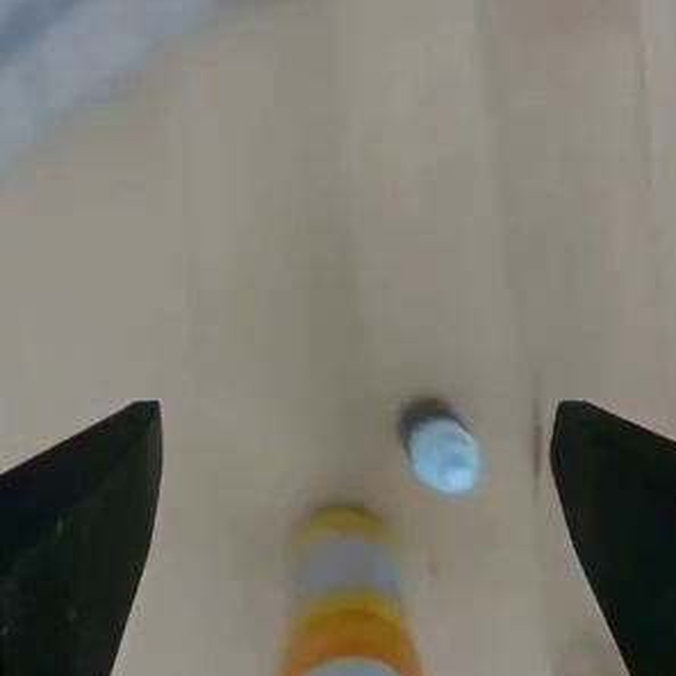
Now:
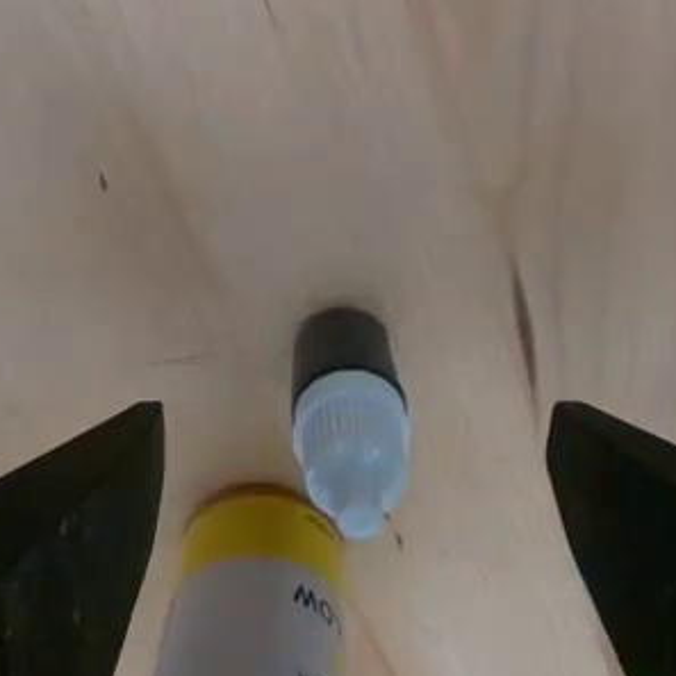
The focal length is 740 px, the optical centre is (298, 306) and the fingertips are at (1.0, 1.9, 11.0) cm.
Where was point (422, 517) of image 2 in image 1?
[454, 551]
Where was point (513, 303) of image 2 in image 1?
[532, 415]
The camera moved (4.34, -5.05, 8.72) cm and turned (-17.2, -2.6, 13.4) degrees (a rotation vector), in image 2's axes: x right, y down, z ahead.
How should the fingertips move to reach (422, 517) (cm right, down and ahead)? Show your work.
In image 1: (454, 551)
Lens distortion: small
With the camera's turn undone = (454, 551) rotated by (17.2, 2.6, -13.4) degrees = (507, 279)
Parallax in y = 279 − 517 = -238 px
Pixels from centre = 279 − 306 = -27 px
Depth = (focal length × move down − pixels from centre × move ahead) / parallax = (740 × (-5.05) − (-27) × 8.72) / (-238) = (-3737 − (-235.44)) / (-238) = -3501.56 / (-238) = 14.7 cm
Right of the camera = (x − centre x) × depth / focal length = (422 − 298) × 14.7 / 740 = 2.5 cm
Down from the camera = (y − centre y) × depth / focal length = (517 − 306) × 14.7 / 740 = 4.2 cm
Offset = (right, down, depth) − fingertips = (2.5, 4.2, 14.7) − (1.0, 1.9, 11.0) = (1.5, 2.3, 3.7) cm
If I closed now, would that point be between the fingertips? no
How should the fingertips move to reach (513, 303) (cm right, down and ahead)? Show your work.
In image 1: (532, 415)
Lens distortion: small
With the camera's turn undone = (532, 415) rotated by (17.2, 2.6, -13.4) degrees = (566, 130)
Parallax in y = 130 − 303 = -173 px
Pixels from centre = 130 − 306 = -176 px
Depth = (focal length × move down − pixels from centre × move ahead) / parallax = (740 × (-5.05) − (-176) × 8.72) / (-173) = (-3737 − (-1534.72)) / (-173) = -2202.28 / (-173) = 12.7 cm
Right of the camera = (x − centre x) × depth / focal length = (513 − 298) × 12.7 / 740 = 3.7 cm
Down from the camera = (y − centre y) × depth / focal length = (303 − 306) × 12.7 / 740 = -0.1 cm
Offset = (right, down, depth) − fingertips = (3.7, -0.1, 12.7) − (1.0, 1.9, 11.0) = (2.7, -2.0, 1.7) cm
If I closed now, would that point be between the fingertips? no
